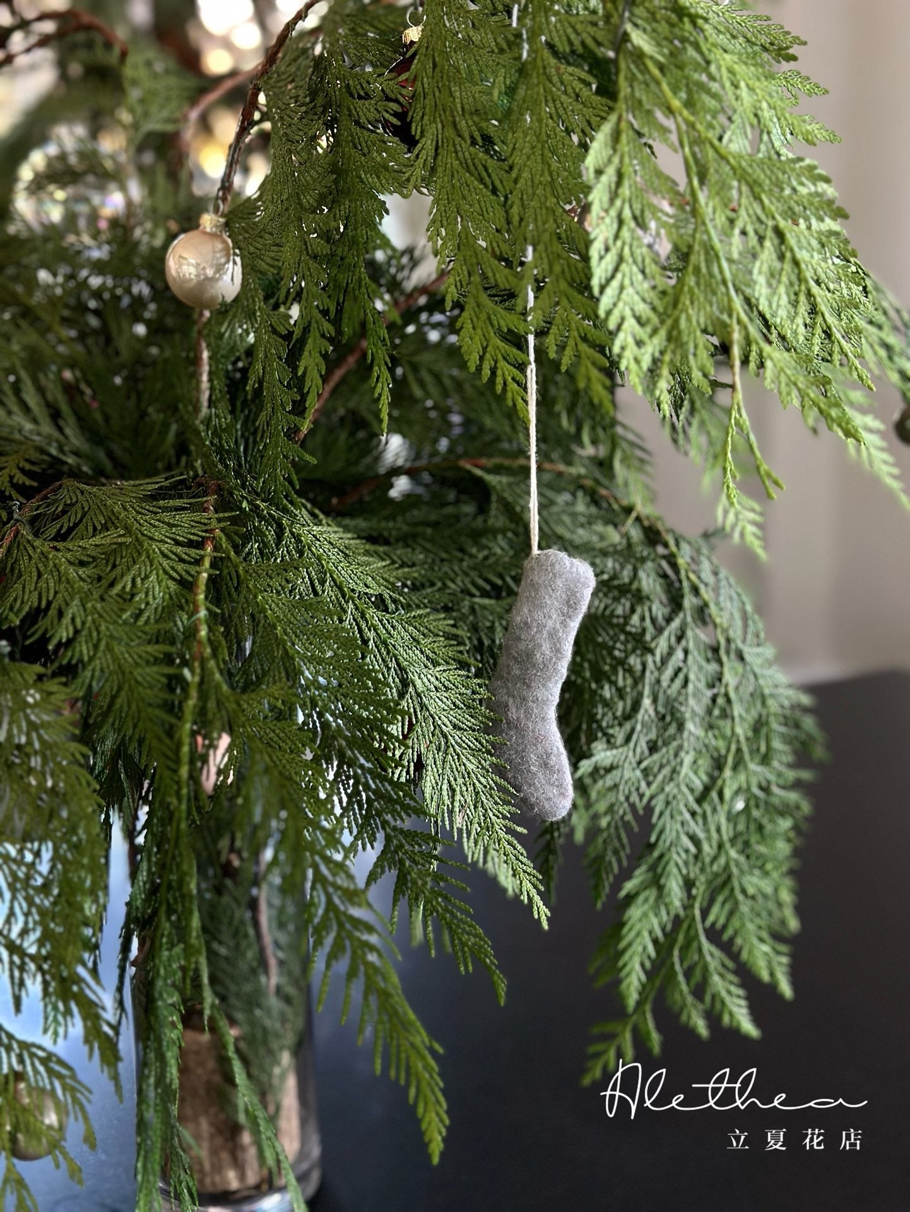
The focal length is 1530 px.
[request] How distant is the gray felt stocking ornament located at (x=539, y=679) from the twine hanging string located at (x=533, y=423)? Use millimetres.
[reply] Approximately 75 mm
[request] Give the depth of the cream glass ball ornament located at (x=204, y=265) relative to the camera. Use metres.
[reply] Approximately 0.452 m
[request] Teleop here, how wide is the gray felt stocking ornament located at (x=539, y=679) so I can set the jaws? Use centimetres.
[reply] Approximately 1.9 cm
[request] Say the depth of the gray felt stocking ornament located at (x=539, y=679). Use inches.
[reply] Approximately 17.4 in
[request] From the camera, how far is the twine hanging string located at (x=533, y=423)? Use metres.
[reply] Approximately 0.421 m
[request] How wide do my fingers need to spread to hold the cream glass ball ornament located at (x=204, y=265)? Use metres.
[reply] Approximately 0.022 m
